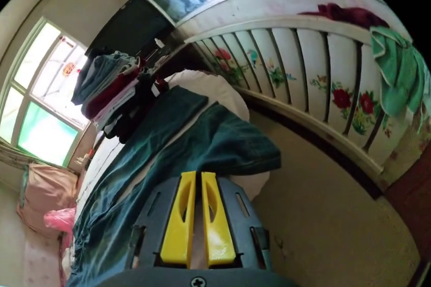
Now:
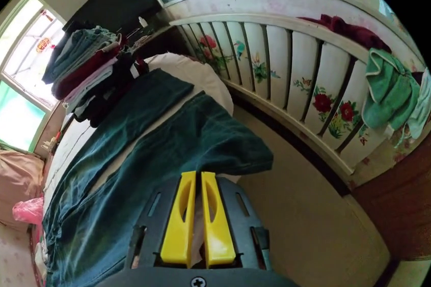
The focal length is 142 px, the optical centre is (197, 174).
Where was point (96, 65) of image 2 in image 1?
[120, 87]
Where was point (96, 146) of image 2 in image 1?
[124, 159]
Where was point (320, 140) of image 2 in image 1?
[346, 139]
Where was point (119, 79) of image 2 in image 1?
[142, 98]
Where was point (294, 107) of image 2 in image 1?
[316, 108]
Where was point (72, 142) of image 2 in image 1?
[104, 157]
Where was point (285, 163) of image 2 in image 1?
[313, 169]
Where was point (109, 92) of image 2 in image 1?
[134, 111]
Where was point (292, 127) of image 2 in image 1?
[317, 129]
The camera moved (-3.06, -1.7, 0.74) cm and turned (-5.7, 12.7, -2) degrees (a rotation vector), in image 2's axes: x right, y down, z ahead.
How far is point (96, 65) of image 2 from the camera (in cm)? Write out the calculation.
In image 1: (120, 87)
Lens distortion: too large to triangulate
Estimated depth ≈ 34.1 cm
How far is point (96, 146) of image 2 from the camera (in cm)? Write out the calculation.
In image 1: (124, 159)
Lens distortion: too large to triangulate
Estimated depth ≈ 46.1 cm
